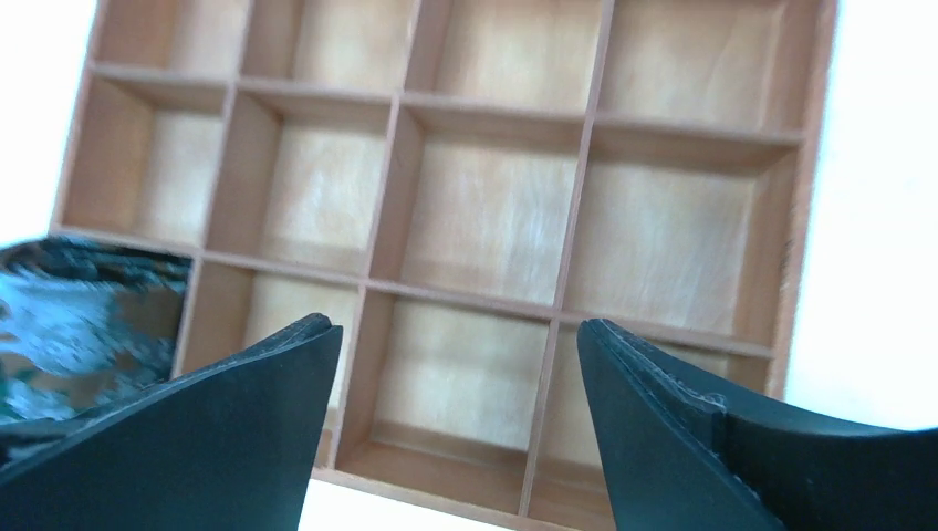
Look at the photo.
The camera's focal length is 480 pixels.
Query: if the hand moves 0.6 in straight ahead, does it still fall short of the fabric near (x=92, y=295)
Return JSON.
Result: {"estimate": true}
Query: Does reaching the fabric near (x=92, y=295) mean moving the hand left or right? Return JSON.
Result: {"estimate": "left"}
